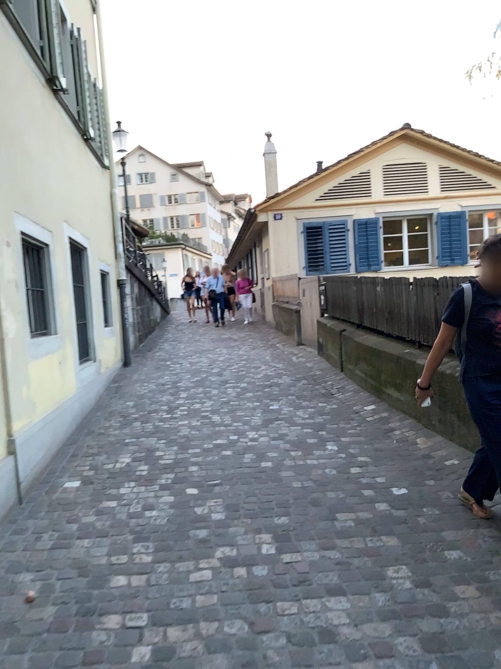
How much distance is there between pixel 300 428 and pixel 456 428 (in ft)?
4.38

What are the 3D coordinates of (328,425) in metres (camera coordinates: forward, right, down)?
(4.95, 0.71, 0.88)

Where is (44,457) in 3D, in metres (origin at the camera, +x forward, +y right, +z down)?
(3.94, -1.45, 0.92)

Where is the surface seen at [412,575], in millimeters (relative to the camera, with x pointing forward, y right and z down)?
(2523, 737, 1119)

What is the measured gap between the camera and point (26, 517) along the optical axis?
3.19 m

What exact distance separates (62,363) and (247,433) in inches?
67.2

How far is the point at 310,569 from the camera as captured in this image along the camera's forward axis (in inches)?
102

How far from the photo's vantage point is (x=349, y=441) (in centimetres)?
447

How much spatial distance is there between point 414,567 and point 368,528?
41 cm

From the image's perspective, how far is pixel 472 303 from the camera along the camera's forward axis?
9.06 feet

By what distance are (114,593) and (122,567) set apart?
213mm

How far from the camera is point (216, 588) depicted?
2.44 meters

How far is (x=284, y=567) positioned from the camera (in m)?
2.61

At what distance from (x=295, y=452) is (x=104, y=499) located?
149cm

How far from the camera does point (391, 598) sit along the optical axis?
2.35m

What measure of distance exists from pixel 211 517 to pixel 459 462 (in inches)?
69.8

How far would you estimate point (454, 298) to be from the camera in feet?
9.39

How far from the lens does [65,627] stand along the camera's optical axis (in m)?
2.19
